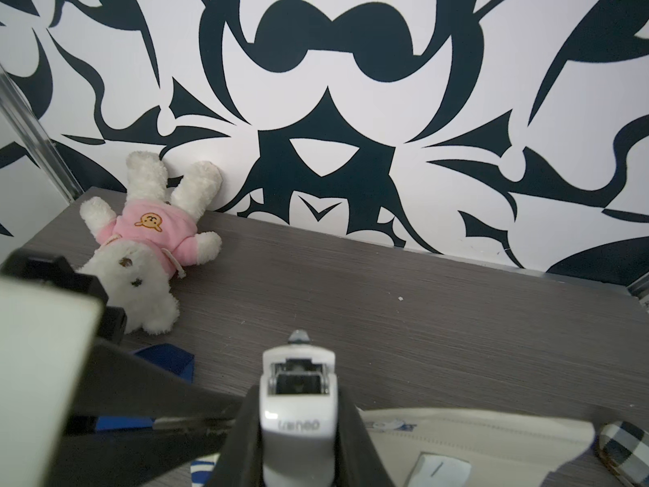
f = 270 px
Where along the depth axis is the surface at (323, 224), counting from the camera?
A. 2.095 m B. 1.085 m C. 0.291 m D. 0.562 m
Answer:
D. 0.562 m
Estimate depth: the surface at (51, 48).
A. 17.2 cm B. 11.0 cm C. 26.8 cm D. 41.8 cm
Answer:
D. 41.8 cm
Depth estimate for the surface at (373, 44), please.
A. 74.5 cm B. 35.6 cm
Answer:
B. 35.6 cm
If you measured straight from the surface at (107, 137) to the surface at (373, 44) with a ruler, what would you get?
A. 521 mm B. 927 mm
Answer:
A. 521 mm
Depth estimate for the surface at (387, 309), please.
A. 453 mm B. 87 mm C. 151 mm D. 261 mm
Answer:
A. 453 mm
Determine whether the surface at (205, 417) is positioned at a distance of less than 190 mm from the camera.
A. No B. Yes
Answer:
B. Yes
